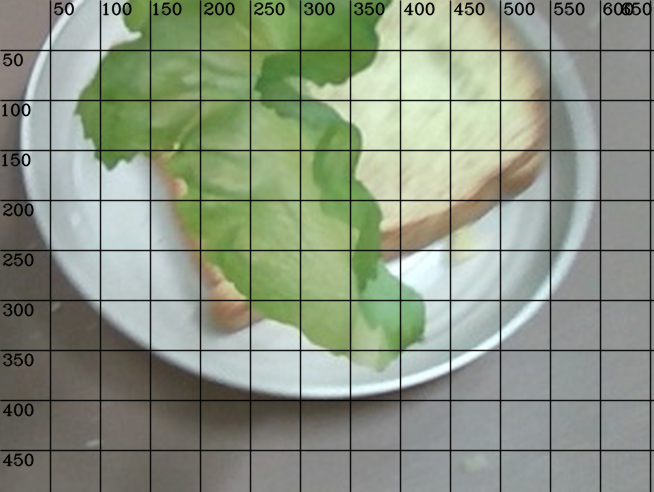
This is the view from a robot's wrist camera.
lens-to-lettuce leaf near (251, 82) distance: 16.2 centimetres
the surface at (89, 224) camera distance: 29.7 centimetres
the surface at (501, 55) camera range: 33.7 centimetres
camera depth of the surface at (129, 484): 27.5 centimetres
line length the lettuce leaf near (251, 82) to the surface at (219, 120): 0.9 centimetres
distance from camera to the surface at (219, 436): 28.6 centimetres
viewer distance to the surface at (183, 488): 27.8 centimetres
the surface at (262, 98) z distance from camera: 16.2 centimetres
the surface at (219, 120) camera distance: 16.2 centimetres
